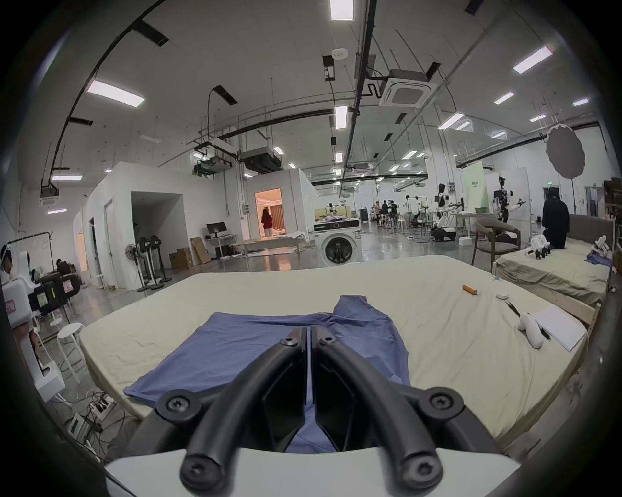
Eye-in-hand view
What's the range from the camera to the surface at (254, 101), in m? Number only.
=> 4.84
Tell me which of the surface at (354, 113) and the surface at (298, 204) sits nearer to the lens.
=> surface at (354, 113)
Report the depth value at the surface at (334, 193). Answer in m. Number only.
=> 8.49
